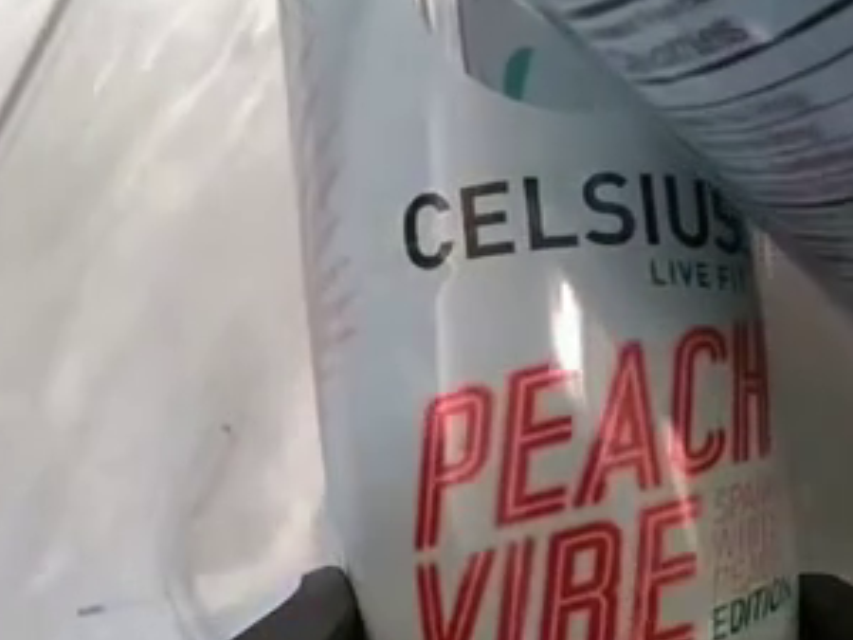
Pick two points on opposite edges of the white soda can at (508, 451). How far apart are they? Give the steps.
True size ≈ 4.3 cm
Opposite edges: (327, 468), (768, 427)
Size in the image = √((768 − 327)² + (468 − 427)²) = 443 px
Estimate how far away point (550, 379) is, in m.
0.080
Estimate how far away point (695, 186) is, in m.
0.085
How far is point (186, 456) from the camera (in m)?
0.176
